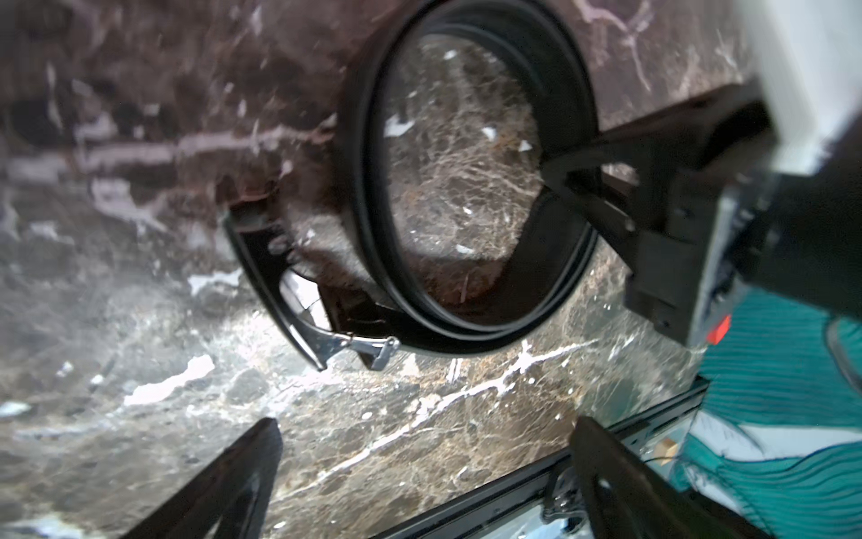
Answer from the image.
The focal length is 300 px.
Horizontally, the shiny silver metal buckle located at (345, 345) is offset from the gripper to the left.
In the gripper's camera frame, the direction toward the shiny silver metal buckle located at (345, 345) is up.
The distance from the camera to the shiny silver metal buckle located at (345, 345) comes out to four inches.
